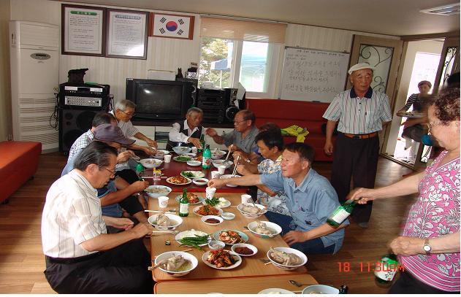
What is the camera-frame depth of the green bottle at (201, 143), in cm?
407.6
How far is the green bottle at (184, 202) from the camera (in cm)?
233.6
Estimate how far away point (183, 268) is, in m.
1.827
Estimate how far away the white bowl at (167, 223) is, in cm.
222.7
